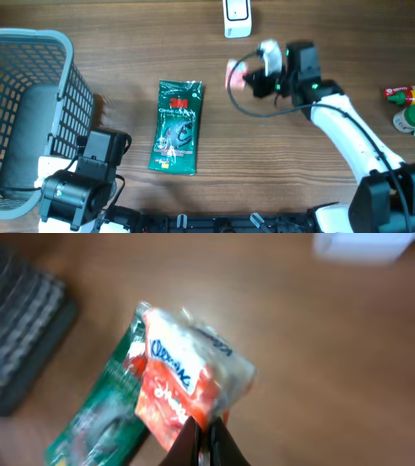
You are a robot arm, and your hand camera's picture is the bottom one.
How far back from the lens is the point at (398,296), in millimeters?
Its depth is about 205 millimeters.
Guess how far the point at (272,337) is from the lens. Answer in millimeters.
Looks like 249 millimeters.
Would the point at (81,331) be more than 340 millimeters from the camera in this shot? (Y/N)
Y
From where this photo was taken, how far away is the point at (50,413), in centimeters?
39.4 centimeters, roughly.
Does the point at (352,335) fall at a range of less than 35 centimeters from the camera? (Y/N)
Y
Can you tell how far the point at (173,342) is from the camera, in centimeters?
Roughly 9.3 centimeters from the viewpoint.
